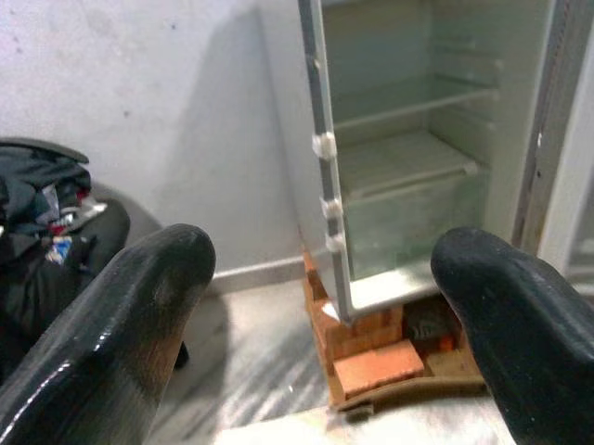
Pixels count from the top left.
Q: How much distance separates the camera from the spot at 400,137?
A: 98.8 cm
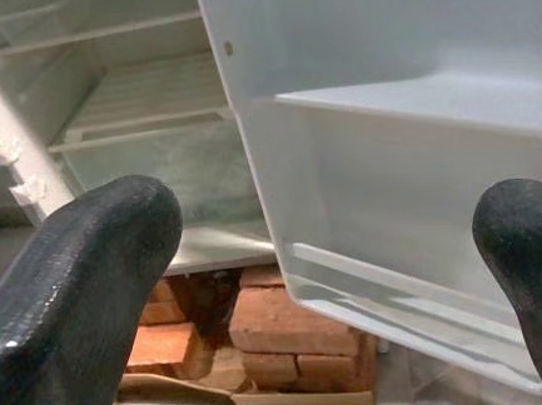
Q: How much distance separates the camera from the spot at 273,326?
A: 82.5 cm
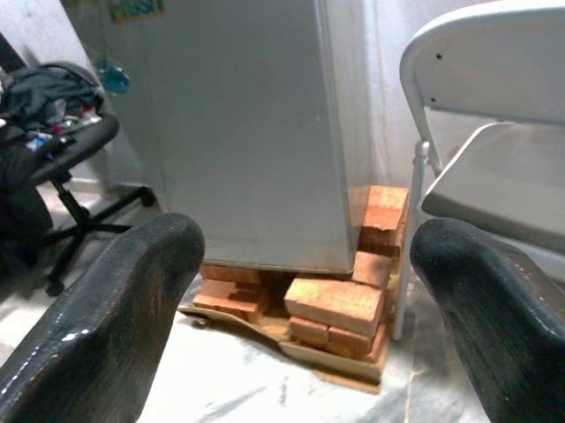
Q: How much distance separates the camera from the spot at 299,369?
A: 86.4 cm
